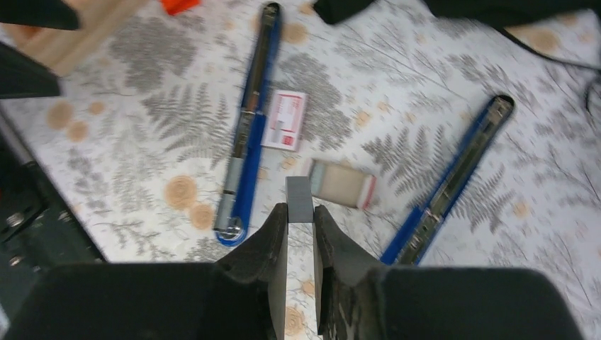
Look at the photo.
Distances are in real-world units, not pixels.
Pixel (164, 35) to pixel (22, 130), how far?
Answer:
230 millimetres
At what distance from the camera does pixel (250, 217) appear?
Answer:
337 millimetres
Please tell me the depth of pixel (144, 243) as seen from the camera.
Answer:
349 millimetres
